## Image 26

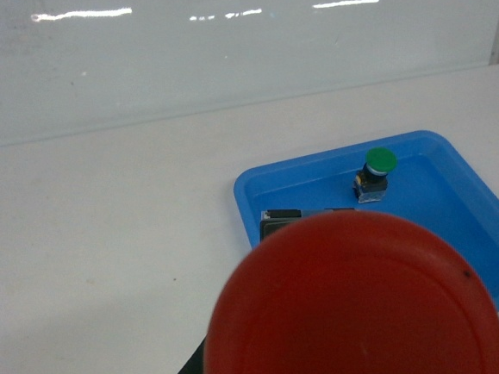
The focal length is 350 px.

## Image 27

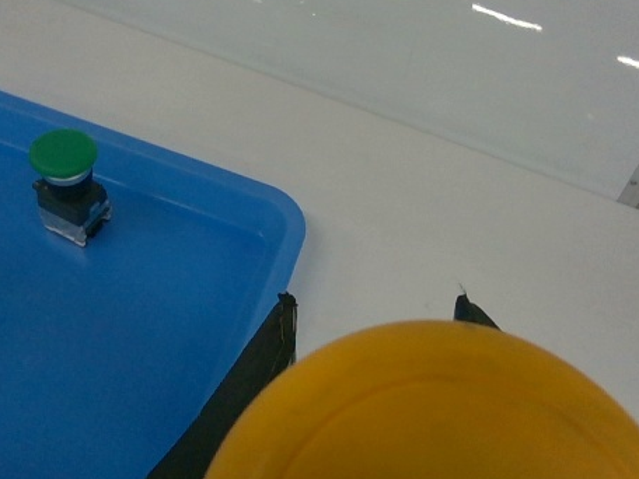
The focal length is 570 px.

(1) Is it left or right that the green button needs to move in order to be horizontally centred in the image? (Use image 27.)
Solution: Right
